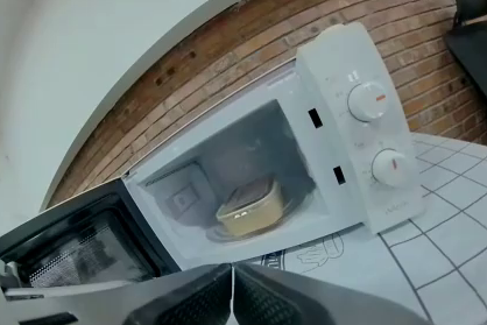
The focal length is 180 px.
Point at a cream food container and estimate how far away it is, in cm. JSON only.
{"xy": [248, 205], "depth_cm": 27.4}
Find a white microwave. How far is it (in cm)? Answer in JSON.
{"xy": [357, 136], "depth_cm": 16.0}
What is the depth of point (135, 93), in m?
0.747
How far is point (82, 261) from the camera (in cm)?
21.2
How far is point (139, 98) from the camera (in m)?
0.752
